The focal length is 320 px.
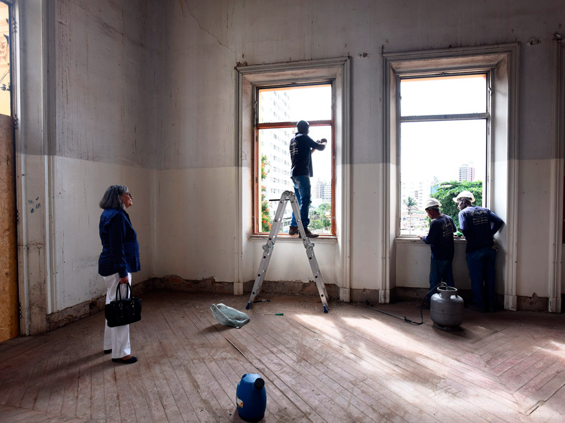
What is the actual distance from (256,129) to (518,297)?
4200 millimetres

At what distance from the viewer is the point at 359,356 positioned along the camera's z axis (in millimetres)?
2856

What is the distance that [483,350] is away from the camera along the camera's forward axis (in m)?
2.94

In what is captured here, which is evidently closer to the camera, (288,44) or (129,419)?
(129,419)

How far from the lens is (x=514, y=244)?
3.91 m

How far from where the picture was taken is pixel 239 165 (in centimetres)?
463

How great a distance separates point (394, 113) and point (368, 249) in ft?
6.24

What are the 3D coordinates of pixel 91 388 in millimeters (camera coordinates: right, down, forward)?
(-1412, 1315, 2467)

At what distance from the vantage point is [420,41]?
4.08 m

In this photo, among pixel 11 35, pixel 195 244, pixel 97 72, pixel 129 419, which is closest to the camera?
pixel 129 419

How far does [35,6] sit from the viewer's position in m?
3.38

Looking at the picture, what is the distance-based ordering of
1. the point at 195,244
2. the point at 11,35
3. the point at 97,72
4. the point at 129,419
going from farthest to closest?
1. the point at 195,244
2. the point at 97,72
3. the point at 11,35
4. the point at 129,419

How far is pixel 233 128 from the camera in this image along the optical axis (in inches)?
183

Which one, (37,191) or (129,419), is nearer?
(129,419)

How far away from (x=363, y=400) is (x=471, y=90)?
4148mm

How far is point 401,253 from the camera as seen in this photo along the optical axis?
4.45 metres

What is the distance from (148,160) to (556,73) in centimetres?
547

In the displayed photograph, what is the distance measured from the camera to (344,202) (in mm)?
4334

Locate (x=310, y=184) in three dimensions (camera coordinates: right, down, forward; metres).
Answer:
(0.38, -0.38, 4.44)

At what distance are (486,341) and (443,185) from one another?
2.14 m

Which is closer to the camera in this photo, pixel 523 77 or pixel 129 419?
pixel 129 419

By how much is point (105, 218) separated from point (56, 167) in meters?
1.34

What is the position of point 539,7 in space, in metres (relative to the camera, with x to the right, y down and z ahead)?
(3.10, -2.46, 3.79)
